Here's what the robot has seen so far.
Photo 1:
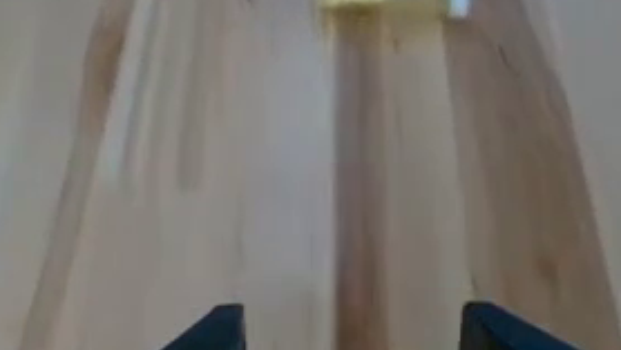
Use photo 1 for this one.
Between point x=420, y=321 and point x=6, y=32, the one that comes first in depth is point x=420, y=321.
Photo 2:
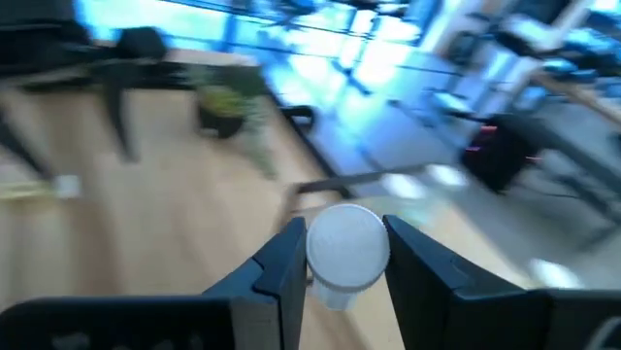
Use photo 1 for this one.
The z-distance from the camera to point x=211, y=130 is 0.277 metres.
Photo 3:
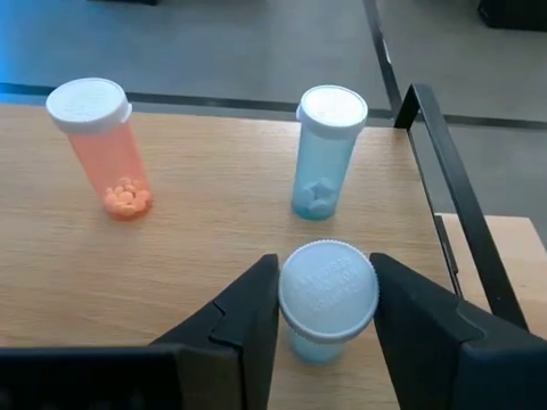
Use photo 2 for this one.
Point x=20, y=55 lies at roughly 0.221 metres from the camera.
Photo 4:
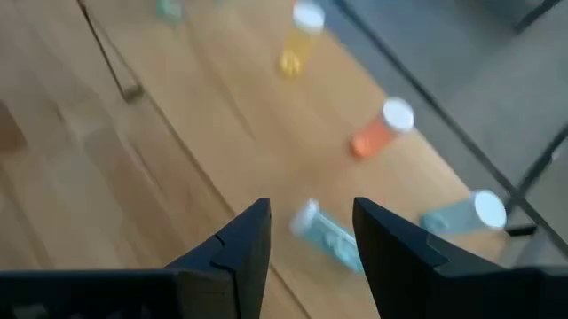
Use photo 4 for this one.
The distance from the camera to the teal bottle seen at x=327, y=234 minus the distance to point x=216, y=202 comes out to -0.145 metres.
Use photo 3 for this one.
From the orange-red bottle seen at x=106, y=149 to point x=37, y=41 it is 2.489 metres.
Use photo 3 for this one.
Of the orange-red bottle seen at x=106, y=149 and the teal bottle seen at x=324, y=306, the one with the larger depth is the orange-red bottle.
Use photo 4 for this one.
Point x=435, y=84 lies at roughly 1.859 metres from the camera.
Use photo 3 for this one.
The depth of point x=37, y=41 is 2.109 metres.
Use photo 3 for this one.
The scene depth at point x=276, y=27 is 2.364 metres.
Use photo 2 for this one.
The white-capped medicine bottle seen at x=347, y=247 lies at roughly 0.096 metres from the camera.
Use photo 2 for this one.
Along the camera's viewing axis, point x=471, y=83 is 3.941 metres out.
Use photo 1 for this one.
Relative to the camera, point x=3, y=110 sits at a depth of 0.286 metres.
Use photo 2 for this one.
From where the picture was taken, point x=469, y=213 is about 2.246 metres away.
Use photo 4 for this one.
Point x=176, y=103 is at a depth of 0.236 metres.
